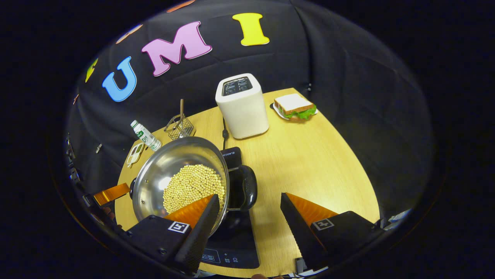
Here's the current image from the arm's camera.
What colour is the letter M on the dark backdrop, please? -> It's pink.
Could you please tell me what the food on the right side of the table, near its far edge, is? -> It looks like a sandwich with some green lettuce.
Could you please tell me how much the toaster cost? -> I'm sorry, but I can't tell the toaster's price from the photo.
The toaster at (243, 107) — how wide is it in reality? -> 11.3 centimeters
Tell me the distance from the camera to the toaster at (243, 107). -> 29.5 centimeters
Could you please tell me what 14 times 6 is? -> 14 times 6 is 84.
